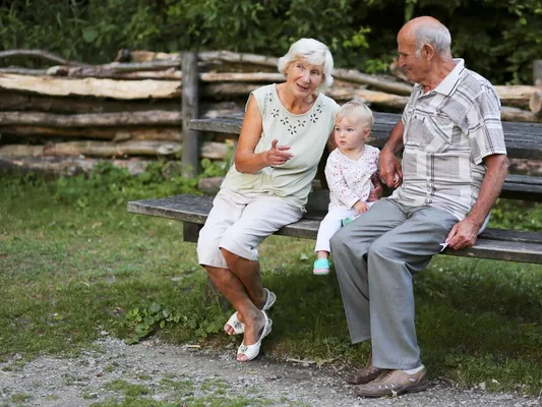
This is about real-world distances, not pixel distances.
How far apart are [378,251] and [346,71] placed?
14.7ft

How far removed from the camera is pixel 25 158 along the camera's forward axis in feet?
30.6

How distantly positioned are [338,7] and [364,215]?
501 centimetres

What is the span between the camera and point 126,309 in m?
5.58

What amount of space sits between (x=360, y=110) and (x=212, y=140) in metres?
4.45

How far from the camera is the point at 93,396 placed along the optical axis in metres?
4.32

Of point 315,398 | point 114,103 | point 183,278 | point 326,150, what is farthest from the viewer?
point 114,103

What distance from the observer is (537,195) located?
18.0 ft

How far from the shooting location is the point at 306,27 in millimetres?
9006

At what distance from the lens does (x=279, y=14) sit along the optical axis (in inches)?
384

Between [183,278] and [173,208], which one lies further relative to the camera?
[183,278]

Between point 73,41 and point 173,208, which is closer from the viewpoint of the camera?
point 173,208

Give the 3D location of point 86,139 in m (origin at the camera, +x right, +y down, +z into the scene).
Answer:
(-1.76, -0.61, 9.60)

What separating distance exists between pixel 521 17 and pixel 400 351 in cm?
538

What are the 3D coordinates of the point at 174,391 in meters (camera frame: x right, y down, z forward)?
(-0.42, 0.82, 4.41)

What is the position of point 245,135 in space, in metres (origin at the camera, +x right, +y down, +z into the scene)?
(-0.12, -0.33, 4.85)

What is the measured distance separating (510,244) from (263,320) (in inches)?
49.9

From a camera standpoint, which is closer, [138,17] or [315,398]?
[315,398]

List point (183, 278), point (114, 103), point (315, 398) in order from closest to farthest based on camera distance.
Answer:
point (315, 398) → point (183, 278) → point (114, 103)

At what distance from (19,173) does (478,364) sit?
18.7 feet

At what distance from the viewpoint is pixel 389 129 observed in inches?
207

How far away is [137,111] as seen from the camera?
9226mm

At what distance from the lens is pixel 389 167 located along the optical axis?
4759 millimetres
